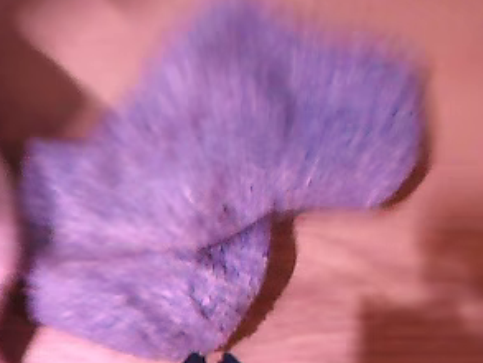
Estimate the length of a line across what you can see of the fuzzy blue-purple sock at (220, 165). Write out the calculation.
Real span ~ 16.6 cm
Edges: (37, 321), (370, 38)
Span in pixels = sqrt((370 - 37)**2 + (321 - 38)**2) = 437 px
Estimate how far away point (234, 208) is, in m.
0.237
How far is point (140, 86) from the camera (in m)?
0.262
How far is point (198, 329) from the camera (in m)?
0.239
